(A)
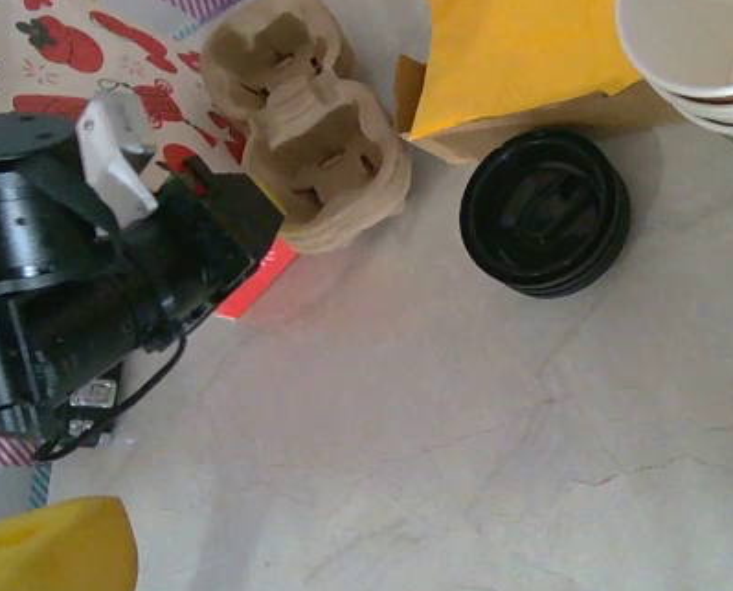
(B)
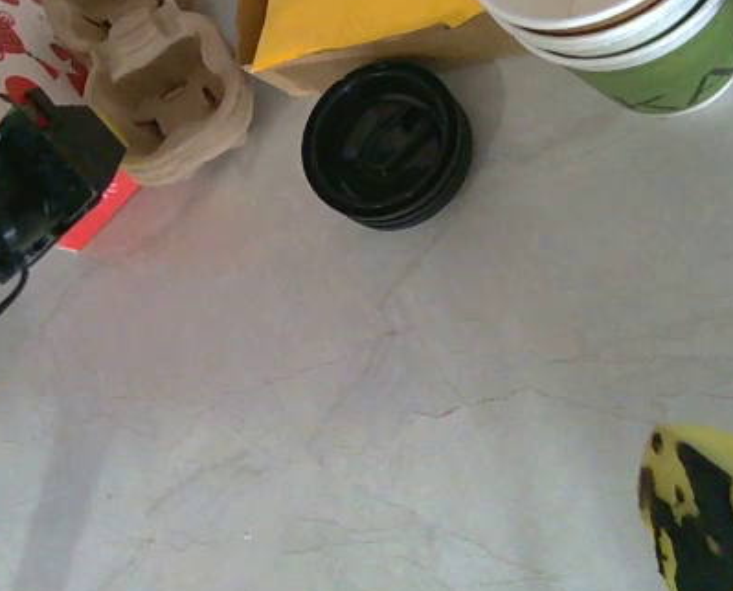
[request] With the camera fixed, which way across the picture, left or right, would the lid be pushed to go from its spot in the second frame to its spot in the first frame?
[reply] right
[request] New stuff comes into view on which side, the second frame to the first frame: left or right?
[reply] left
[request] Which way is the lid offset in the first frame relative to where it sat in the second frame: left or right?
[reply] right
